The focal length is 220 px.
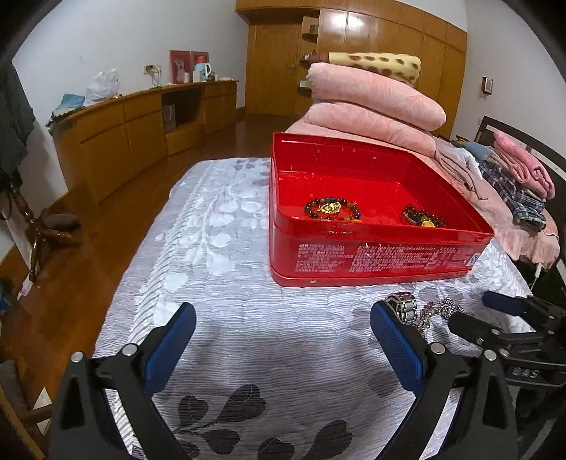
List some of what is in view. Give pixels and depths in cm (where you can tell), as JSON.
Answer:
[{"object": "wooden sideboard", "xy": [142, 123], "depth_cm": 112.7}, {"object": "ball chain necklace", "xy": [439, 307]}, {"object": "silver link bracelet", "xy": [403, 305]}, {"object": "red tin box", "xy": [375, 260], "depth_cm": 16.0}]

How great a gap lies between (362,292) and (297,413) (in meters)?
0.115

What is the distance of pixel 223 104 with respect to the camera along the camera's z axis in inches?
81.62

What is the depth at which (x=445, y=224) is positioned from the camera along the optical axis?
0.821 feet

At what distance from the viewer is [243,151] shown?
1.738m

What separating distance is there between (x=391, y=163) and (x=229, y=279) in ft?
1.082

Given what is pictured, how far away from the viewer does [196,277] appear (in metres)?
0.174

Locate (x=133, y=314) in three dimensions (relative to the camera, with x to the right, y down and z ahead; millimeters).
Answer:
(-119, 58, 137)

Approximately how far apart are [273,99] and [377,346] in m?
4.010

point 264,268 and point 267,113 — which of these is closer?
point 264,268

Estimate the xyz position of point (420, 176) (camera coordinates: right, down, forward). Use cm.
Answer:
(23.0, -10.9, 30.0)

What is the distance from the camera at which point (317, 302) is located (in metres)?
0.166

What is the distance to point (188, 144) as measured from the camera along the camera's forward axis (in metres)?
1.684

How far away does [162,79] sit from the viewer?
1484mm

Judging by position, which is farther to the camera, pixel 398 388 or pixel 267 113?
pixel 267 113

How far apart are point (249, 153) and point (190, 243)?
66.31 inches

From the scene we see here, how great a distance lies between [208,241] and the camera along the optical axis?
0.207 metres

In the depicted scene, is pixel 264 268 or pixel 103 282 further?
pixel 103 282
